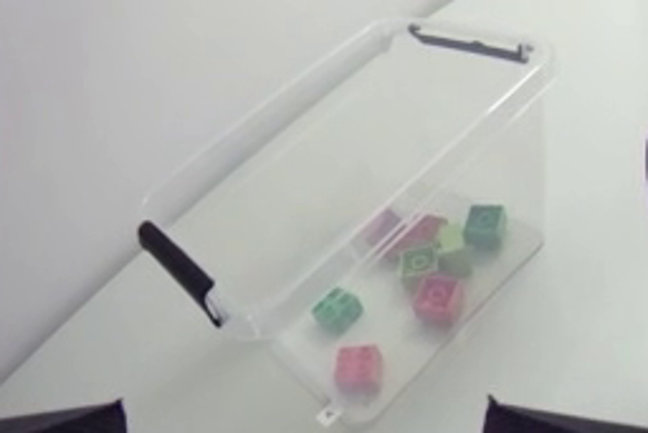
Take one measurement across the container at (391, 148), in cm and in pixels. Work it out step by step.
Actual size ≈ 23.1 cm
Opposite edges: (284, 90), (490, 296)
Apparent size = √((490 − 284)² + (296 − 90)²) = 291 px
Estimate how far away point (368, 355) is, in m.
0.37
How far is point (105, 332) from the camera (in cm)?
62.6
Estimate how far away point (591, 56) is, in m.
0.61
